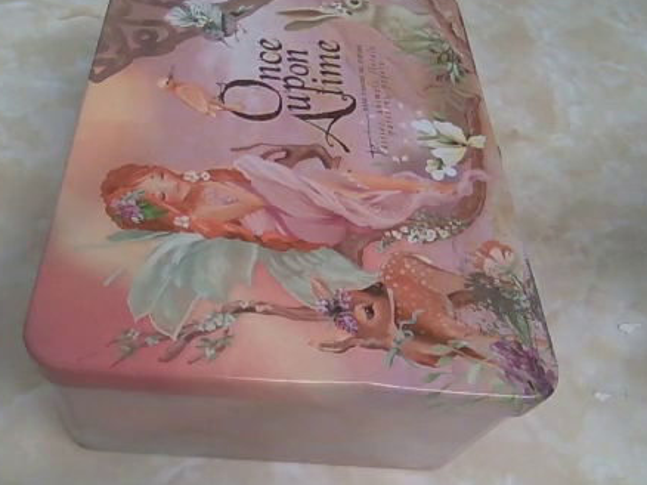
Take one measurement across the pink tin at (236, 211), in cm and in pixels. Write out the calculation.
Real size ≈ 17.2 cm
Opposite edges: (60, 201), (511, 228)
Size in pixels = √((511 − 60)² + (228 − 201)²) = 452 px
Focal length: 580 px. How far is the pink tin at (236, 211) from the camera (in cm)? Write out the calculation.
Distance = focal length × real size ÷ size in pixels = 580 × 17.2 ÷ 452 = 22.1 cm
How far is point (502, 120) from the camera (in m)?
0.40
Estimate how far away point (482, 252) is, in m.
0.22
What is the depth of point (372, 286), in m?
0.21
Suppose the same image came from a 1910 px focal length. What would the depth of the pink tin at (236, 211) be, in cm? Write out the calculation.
Distance = focal length × real size ÷ size in pixels = 1910 × 17.2 ÷ 452 = 72.7 cm
